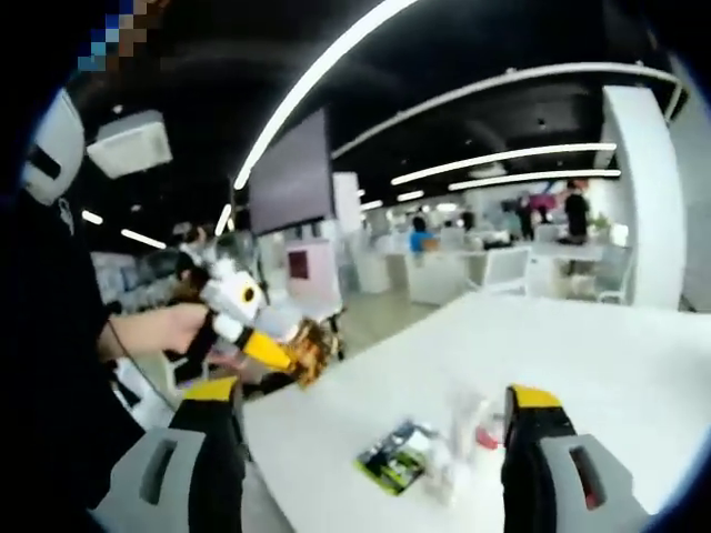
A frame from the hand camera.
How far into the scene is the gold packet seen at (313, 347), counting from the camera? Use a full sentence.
From where the picture was taken, the gold packet seen at (313, 347) is about 21.6 centimeters away.
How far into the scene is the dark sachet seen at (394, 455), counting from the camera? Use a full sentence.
From where the picture was taken, the dark sachet seen at (394, 455) is about 32.3 centimeters away.
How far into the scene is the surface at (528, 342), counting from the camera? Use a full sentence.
From where the picture was taken, the surface at (528, 342) is about 58.4 centimeters away.
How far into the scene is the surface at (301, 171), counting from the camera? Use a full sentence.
From where the picture was taken, the surface at (301, 171) is about 65.7 centimeters away.
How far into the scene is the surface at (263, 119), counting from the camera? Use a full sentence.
From where the picture was taken, the surface at (263, 119) is about 221.0 centimeters away.
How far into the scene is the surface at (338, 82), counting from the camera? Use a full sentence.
From where the picture was taken, the surface at (338, 82) is about 192.9 centimeters away.
